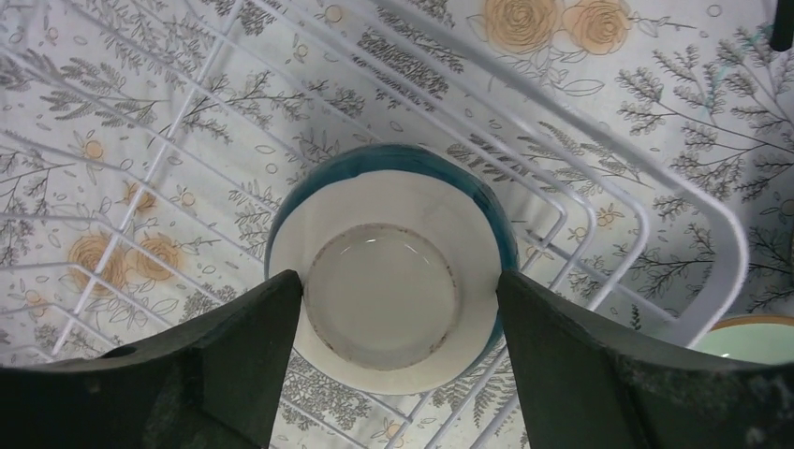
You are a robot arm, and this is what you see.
Q1. Please check if the bowl @ (392, 236)'s width goes beyond 8 inches.
[A] No
[B] Yes
A1. [A]

Q2. Between the dish rack and the bowl @ (392, 236), which is further from where the shot was taken?
[A] the bowl
[B] the dish rack
A2. [B]

Q3. I'm wondering how far the bowl @ (392, 236) is from the dish rack @ (439, 112).
[A] 2 inches
[B] 3 inches
[C] 4 inches
A3. [C]

